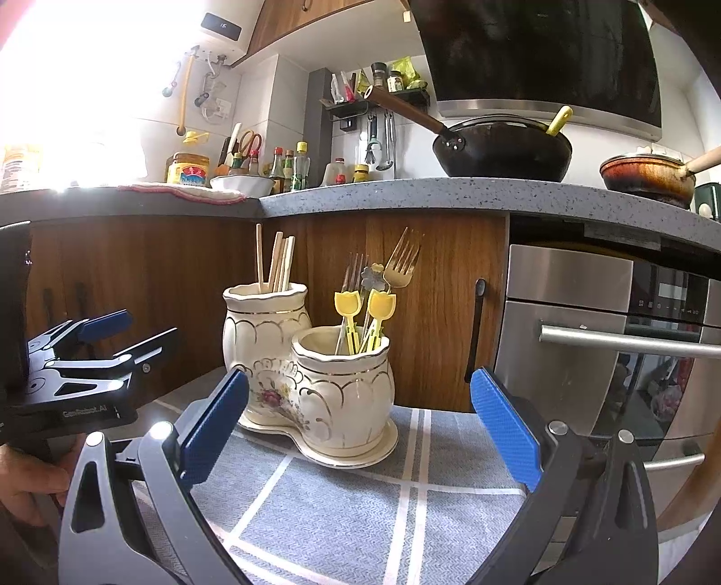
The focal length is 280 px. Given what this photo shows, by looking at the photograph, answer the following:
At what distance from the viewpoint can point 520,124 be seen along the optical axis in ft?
1.285

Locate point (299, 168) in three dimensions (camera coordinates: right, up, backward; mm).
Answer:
(-183, 401, -802)

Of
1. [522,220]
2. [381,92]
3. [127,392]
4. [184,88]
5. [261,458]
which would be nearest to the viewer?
[127,392]

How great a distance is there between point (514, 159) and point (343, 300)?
465 mm

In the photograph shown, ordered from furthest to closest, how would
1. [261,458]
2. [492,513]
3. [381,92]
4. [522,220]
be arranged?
[381,92], [522,220], [261,458], [492,513]

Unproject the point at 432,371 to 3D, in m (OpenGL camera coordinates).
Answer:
(0.116, -0.118, -0.406)

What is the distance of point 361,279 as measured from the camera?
273mm

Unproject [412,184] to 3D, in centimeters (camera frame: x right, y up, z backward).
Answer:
(7.6, 15.1, -35.3)

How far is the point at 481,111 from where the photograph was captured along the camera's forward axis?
71.9 centimetres

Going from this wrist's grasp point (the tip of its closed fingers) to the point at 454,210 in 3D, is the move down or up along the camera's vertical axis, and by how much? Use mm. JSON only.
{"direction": "up", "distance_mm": 150}

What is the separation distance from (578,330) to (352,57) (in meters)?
1.230

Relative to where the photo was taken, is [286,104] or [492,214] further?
[286,104]

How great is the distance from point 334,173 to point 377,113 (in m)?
0.300

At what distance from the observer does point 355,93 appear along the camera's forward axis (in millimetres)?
826

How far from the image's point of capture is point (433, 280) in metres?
0.388

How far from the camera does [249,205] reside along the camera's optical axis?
48.8cm

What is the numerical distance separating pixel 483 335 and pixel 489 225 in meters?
0.154

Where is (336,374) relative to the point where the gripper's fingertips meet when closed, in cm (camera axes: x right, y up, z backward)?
(-1.5, -2.0, -6.2)

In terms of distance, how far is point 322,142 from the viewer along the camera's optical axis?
1.010 meters

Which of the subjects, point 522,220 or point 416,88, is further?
point 416,88

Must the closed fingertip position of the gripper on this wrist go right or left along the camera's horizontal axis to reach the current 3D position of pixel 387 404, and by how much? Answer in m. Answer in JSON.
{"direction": "right", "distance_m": 0.024}

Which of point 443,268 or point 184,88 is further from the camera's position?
point 184,88

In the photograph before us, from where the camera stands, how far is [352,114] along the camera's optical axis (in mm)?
944

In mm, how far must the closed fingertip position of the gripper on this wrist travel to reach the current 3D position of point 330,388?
71

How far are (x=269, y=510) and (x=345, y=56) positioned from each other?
1.355 metres

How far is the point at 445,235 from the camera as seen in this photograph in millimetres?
369

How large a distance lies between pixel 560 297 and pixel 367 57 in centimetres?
114.5
